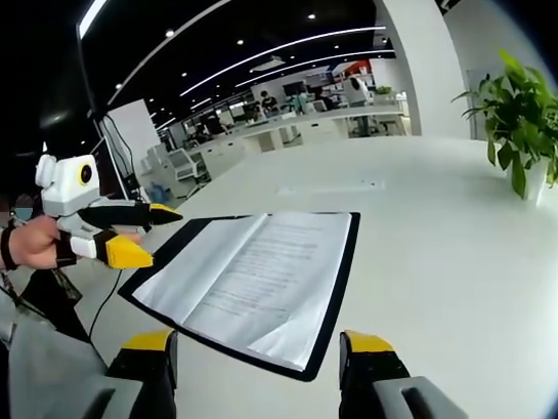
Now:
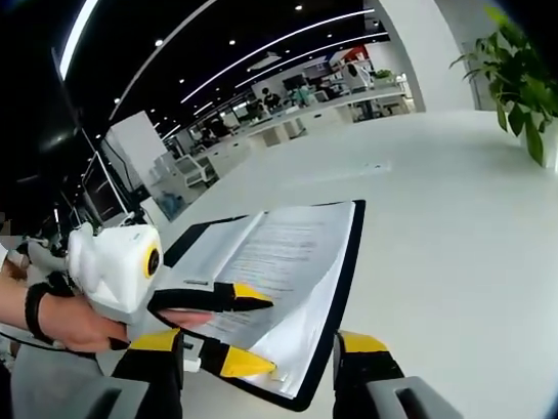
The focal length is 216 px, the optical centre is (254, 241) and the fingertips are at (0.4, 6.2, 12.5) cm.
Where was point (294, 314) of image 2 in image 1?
[298, 303]
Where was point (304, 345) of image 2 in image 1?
[308, 329]
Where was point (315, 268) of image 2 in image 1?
[317, 266]
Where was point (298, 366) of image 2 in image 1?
[302, 346]
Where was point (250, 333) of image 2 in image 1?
[257, 319]
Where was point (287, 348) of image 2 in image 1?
[291, 335]
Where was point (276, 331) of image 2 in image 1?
[281, 319]
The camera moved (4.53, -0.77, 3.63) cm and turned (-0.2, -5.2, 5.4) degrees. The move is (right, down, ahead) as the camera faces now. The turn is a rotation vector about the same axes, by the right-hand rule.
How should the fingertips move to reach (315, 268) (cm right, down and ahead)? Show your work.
Same point in image 1: (317, 266)
Lens distortion: small
With the camera's turn undone = (317, 266) rotated by (0.2, 5.2, -5.4) degrees = (341, 259)
Disparity in x = 341 - 315 = 26 px
Pixels from centre = 341 - 254 = 87 px
Depth = (focal length * move right - pixels from centre * move ahead) / disparity = (216 * 4.53 - 87 * 3.63) / 26 = (978.48 - 315.81) / 26 = 662.67 / 26 = 25.5 cm
Right of the camera: about 7.5 cm
Down from the camera: about 3.3 cm
Offset = (right, down, depth) - fingertips = (7.5, 3.3, 25.5) - (0.4, 6.2, 12.5) = (7.1, -2.9, 13.0) cm
Would the fingertips close on that exact spot? no
